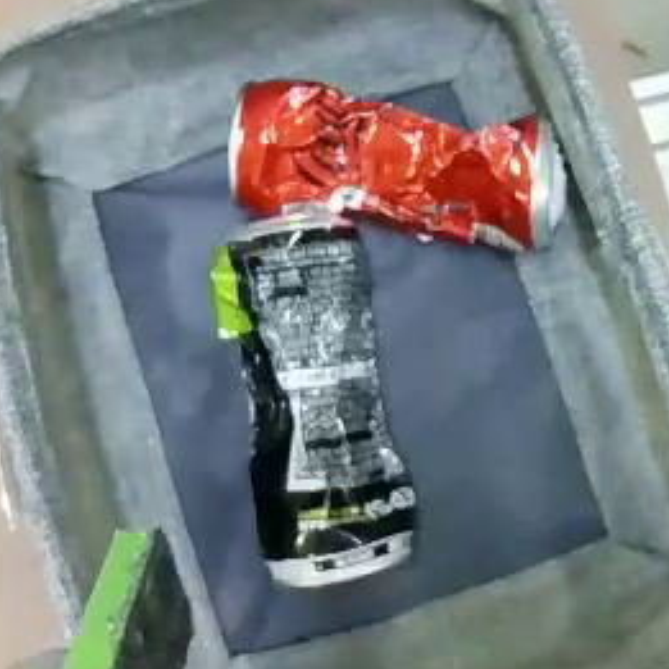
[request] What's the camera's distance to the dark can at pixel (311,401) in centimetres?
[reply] 33.2
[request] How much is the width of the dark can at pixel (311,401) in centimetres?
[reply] 4.8
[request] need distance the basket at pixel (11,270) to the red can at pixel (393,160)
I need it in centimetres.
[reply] 14.9
